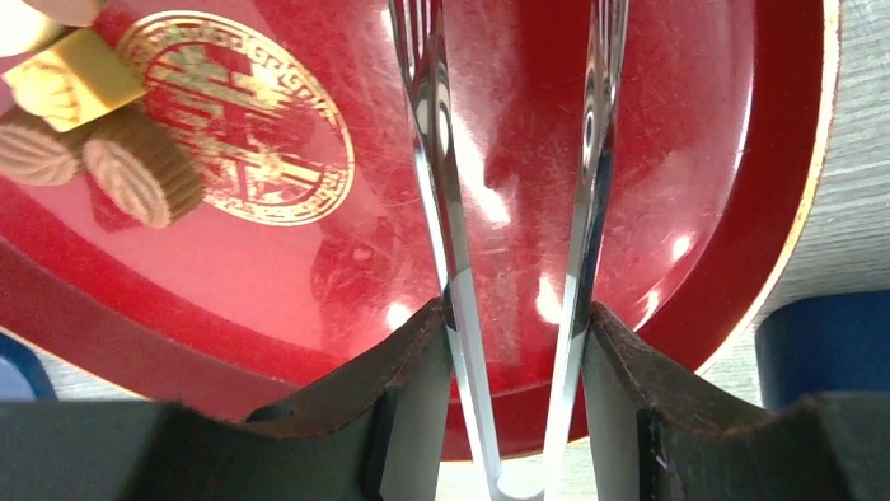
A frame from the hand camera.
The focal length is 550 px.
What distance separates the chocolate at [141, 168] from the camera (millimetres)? 156 mm.
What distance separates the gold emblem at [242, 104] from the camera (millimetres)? 152 mm.
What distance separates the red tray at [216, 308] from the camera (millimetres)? 226 mm.
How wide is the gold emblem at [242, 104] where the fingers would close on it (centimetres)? 6.8 cm.
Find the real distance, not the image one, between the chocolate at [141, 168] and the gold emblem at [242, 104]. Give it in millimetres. 36 mm.
